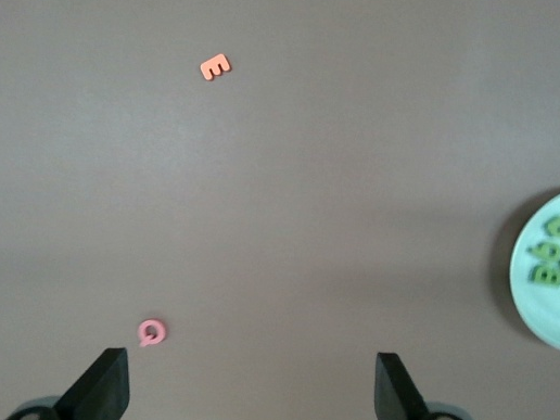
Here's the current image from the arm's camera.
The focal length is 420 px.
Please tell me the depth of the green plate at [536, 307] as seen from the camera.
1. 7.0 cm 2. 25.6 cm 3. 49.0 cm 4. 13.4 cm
3
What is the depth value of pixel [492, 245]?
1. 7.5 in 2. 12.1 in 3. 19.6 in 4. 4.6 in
3
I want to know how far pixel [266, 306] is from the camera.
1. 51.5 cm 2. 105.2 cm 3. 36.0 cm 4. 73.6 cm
1
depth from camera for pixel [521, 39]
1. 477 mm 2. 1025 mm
1
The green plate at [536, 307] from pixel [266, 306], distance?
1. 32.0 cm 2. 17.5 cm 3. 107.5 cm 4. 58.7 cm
1
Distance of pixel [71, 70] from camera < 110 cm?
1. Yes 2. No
1
